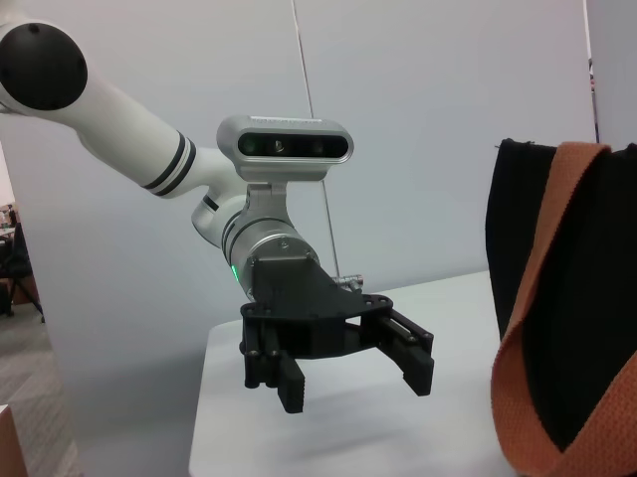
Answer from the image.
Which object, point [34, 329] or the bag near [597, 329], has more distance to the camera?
Point [34, 329].
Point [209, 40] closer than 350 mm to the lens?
No.
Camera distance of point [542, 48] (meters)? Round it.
About 0.85 m.
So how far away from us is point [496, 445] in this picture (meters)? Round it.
About 0.41 m.
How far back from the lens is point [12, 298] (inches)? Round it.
About 158 in.
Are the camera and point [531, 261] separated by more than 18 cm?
Yes.
